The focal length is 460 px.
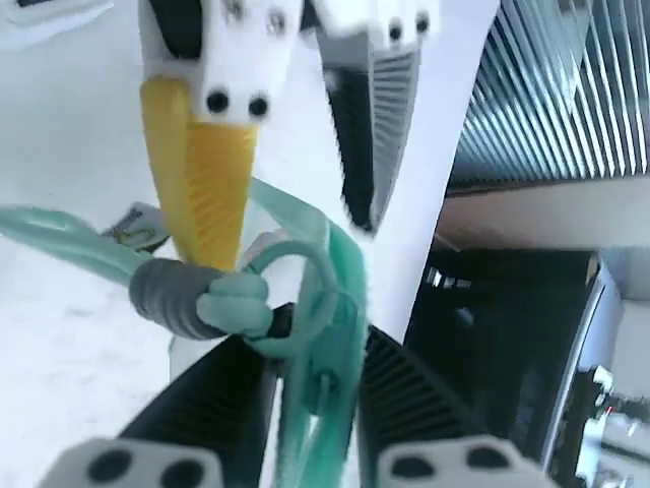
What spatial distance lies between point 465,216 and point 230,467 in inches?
50.59

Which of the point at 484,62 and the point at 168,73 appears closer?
the point at 168,73

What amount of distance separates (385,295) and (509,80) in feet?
1.960

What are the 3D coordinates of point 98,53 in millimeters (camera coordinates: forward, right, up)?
(293, -151, 122)

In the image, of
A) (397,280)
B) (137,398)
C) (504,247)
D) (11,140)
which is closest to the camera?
(11,140)

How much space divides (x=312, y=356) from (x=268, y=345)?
0.45 inches

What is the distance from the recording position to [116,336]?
324 mm

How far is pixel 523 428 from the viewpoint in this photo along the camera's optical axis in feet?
1.769

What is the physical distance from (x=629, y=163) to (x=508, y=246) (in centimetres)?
46.3

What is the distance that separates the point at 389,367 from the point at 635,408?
117.4 centimetres

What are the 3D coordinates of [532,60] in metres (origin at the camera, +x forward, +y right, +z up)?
(0.871, 0.374, 0.348)

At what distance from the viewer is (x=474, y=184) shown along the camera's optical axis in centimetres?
122.9

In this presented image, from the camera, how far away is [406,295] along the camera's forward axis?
0.635 metres

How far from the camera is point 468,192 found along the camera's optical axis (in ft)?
3.911

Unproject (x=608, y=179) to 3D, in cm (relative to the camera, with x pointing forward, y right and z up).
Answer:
(104.8, 62.4, 14.8)

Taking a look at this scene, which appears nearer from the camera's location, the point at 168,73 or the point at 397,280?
the point at 168,73

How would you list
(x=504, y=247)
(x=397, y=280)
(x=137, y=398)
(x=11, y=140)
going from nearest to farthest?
1. (x=11, y=140)
2. (x=137, y=398)
3. (x=397, y=280)
4. (x=504, y=247)

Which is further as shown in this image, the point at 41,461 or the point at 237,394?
the point at 41,461

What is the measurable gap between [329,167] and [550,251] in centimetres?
118.1

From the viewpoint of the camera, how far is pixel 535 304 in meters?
0.627

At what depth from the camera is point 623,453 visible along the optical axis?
1.282 m

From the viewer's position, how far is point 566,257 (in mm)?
1459

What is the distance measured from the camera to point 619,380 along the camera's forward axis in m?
1.708
